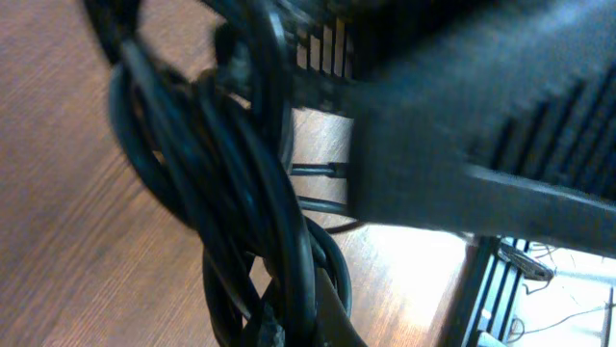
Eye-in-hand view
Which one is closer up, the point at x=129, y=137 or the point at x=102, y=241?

the point at x=129, y=137

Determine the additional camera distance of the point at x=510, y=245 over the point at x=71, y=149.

4.8 inches

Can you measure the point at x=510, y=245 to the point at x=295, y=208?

14.1 inches

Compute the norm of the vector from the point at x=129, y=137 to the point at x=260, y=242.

1.8 inches

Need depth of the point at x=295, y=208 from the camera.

3.1 inches

